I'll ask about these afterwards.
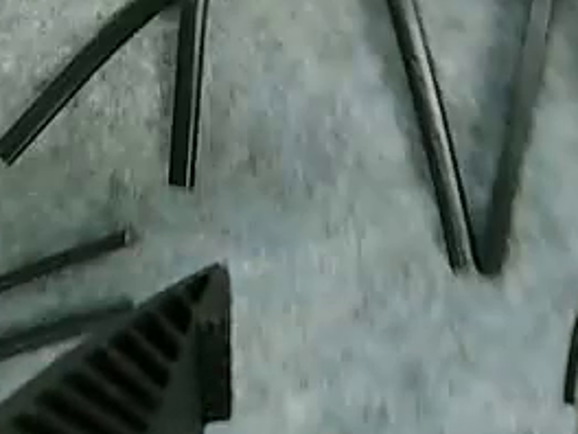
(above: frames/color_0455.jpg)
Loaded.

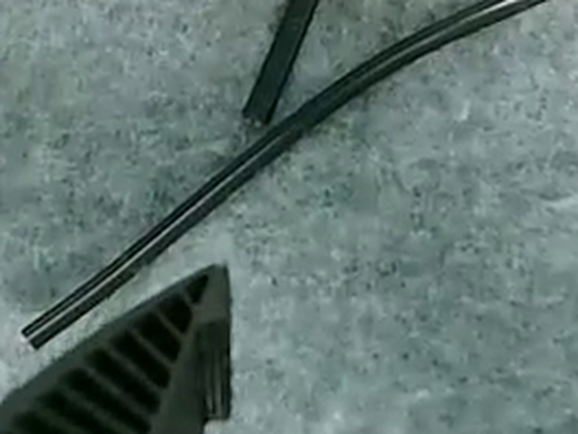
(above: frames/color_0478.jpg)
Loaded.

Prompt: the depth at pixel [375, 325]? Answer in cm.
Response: 18.8 cm

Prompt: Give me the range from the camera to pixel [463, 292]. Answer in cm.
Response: 18.7 cm

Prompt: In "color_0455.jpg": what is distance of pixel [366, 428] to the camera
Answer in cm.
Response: 20.2 cm

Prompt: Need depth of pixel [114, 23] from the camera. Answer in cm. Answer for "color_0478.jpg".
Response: 19.7 cm

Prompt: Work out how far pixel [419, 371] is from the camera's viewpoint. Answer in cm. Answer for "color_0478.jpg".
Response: 18.7 cm

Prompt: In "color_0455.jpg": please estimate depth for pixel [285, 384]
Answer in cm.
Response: 20.5 cm

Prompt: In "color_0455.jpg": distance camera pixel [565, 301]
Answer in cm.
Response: 18.6 cm

